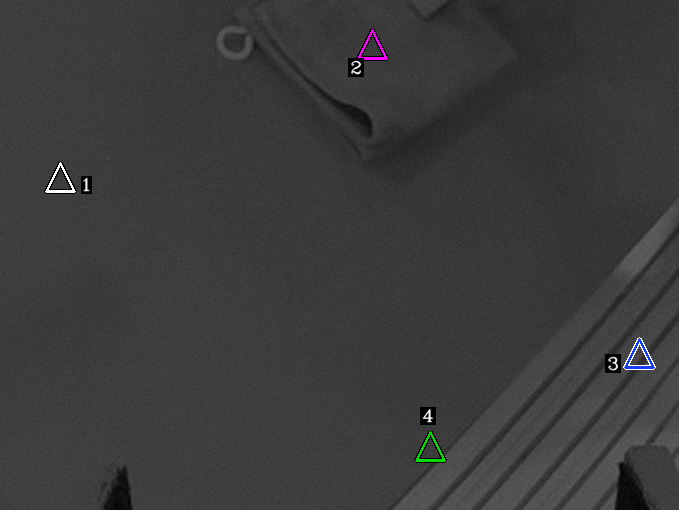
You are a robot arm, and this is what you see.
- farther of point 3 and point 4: point 3
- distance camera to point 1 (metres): 0.64
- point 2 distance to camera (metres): 0.71
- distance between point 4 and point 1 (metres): 0.35
